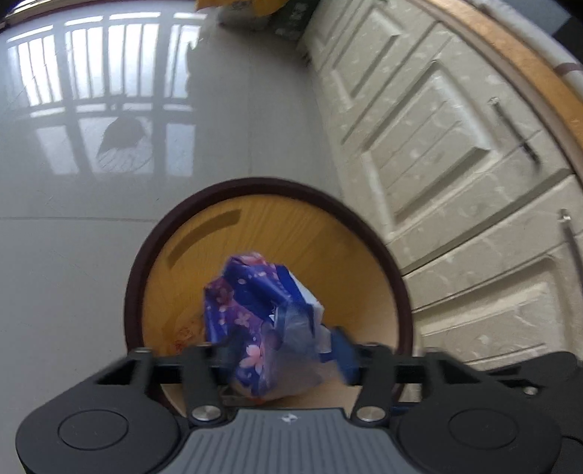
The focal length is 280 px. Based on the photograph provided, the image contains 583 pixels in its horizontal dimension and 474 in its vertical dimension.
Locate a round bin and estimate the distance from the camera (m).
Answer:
[260,181], 0.247 m

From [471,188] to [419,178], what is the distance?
4.05 inches

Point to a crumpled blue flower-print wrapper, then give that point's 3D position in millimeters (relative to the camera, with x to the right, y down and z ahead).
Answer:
(251, 300), at (-22, 36, 153)

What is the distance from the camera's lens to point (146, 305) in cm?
18.2

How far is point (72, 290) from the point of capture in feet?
1.148

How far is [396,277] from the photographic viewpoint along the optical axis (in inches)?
10.19

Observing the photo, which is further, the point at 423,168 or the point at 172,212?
the point at 423,168

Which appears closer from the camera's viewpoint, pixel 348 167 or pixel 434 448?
pixel 434 448

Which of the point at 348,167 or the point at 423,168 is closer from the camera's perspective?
the point at 423,168

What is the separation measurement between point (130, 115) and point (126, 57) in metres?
0.369

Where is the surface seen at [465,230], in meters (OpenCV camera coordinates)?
(0.227, -0.015, 0.312)

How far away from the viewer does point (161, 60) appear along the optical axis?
0.712 metres

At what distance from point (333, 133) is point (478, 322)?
0.576m

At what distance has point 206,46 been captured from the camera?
0.827 meters

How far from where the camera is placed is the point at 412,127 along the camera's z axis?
0.415 metres

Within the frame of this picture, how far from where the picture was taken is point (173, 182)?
1.698ft

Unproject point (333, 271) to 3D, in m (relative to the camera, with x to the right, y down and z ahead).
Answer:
(0.049, 0.039, 0.319)

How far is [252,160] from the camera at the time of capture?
61.5 centimetres

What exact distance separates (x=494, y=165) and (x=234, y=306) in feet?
1.097
